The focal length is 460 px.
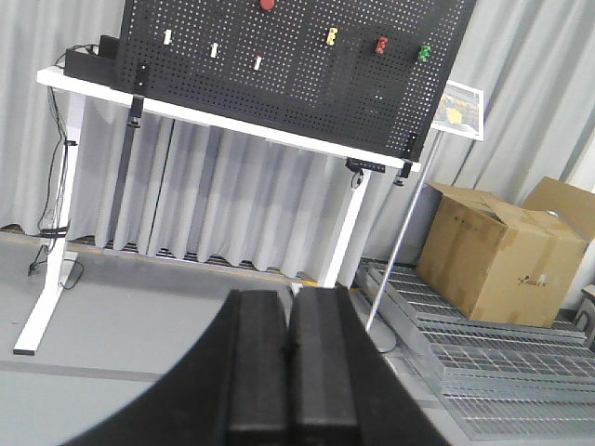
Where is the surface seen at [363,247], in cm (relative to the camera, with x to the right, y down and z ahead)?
(39.7, 23.1, 237.3)

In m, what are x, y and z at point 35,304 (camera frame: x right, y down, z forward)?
(-0.884, 0.358, 1.631)

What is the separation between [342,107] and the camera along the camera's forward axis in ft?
4.696

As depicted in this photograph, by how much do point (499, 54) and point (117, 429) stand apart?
258.0 centimetres

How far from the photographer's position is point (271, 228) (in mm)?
2264

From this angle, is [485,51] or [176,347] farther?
[485,51]

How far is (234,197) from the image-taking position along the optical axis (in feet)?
7.262

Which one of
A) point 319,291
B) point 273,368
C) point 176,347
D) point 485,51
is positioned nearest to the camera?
point 273,368

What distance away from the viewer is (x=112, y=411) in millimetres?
1262

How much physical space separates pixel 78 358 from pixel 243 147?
1105mm

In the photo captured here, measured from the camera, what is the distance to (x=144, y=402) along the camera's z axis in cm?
7.2

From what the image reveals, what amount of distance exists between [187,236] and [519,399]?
1583 mm

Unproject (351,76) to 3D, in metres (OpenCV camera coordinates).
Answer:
(0.201, -0.388, 1.406)

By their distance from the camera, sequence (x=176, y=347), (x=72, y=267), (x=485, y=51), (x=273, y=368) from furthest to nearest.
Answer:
1. (x=485, y=51)
2. (x=72, y=267)
3. (x=176, y=347)
4. (x=273, y=368)

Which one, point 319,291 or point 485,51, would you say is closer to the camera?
point 319,291

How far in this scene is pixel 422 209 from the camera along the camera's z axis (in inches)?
101.75

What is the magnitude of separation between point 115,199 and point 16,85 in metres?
0.594

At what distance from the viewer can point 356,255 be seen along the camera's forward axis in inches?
94.17

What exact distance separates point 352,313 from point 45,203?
7.324 ft

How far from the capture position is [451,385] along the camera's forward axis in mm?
1778

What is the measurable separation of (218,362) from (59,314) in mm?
1769

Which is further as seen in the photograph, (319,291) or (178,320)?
(178,320)

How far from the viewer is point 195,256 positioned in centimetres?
224.7
